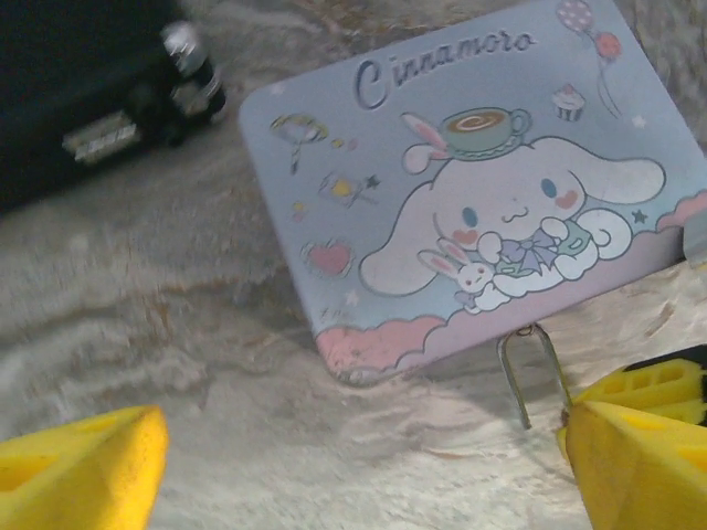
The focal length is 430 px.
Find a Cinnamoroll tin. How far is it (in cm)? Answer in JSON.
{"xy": [465, 188], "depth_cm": 17.2}
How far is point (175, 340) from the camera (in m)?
0.232
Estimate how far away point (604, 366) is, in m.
0.233
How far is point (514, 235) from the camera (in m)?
0.167
